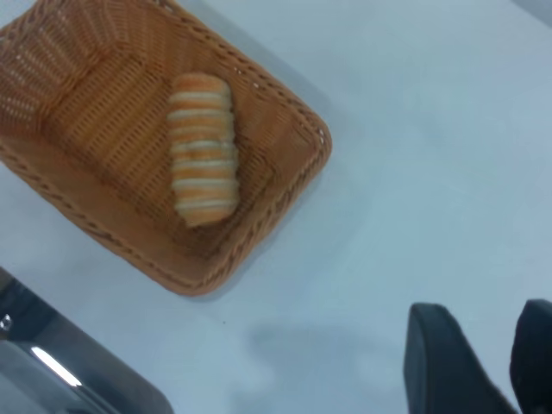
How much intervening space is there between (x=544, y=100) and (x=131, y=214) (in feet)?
1.493

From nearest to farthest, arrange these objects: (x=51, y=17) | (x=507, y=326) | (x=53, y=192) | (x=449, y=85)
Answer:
(x=53, y=192)
(x=51, y=17)
(x=507, y=326)
(x=449, y=85)

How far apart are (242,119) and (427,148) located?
0.199 meters

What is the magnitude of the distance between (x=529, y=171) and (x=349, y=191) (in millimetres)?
192

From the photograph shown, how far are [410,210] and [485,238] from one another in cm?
8.0

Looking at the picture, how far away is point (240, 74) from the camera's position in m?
0.484

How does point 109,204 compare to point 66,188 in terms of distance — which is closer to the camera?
point 66,188

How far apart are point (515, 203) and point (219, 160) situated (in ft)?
1.022

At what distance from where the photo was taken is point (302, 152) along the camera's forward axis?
481mm

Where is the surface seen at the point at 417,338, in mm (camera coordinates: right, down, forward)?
(31, 27, 113)

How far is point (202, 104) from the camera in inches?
18.94

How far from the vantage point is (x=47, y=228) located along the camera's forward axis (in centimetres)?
52.3

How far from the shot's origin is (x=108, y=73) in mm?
549

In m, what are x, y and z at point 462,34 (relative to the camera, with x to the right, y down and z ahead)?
(0.212, -0.196, 0.588)

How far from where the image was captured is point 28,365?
0.494 metres

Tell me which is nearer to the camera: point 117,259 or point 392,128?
point 117,259

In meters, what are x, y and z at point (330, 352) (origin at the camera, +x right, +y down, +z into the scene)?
(0.058, 0.137, 0.510)

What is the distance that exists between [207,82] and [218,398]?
11.66 inches

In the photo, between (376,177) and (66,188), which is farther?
(376,177)

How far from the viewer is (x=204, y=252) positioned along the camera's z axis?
51.5 cm

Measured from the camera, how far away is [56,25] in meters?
0.491

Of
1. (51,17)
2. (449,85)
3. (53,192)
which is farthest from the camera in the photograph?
(449,85)

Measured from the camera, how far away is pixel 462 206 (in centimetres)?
54.7
